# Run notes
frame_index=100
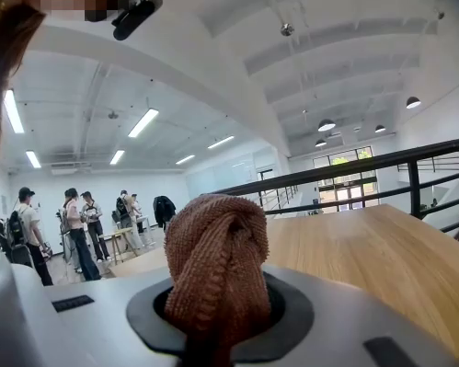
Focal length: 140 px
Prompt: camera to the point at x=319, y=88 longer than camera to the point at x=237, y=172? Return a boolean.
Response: false

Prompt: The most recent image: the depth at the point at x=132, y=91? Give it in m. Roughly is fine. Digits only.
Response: 2.7

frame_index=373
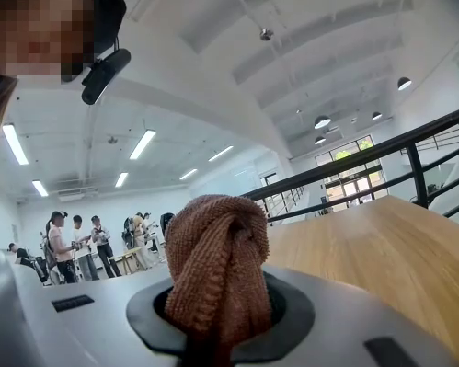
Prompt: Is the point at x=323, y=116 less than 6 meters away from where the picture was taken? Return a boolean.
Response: true

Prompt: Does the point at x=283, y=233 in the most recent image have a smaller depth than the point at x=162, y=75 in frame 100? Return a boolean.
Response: true

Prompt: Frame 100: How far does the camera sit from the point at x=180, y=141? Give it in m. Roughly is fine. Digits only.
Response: 6.3

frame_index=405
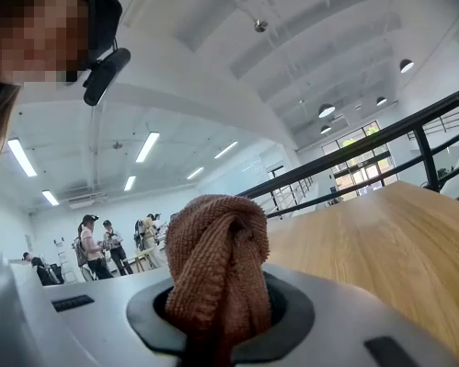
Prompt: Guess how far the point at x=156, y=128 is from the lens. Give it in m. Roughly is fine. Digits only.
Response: 3.8

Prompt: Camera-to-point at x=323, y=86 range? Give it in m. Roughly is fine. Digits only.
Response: 4.3

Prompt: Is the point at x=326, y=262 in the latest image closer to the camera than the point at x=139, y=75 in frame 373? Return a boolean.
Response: true

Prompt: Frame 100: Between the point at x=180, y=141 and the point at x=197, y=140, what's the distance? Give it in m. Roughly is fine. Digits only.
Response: 0.8

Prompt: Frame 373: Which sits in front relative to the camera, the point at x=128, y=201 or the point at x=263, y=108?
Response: point at x=263, y=108

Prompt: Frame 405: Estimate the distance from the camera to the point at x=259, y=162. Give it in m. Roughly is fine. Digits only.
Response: 6.6

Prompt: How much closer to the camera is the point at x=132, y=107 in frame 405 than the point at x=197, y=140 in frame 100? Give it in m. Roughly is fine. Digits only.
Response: 3.9

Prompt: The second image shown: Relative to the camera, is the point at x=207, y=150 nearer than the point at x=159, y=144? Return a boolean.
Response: false

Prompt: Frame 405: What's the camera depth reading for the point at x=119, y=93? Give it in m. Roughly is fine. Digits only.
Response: 0.9

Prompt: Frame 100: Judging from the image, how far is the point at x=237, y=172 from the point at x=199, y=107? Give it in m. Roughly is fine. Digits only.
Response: 3.6

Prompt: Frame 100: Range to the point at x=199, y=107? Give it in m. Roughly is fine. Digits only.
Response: 4.2

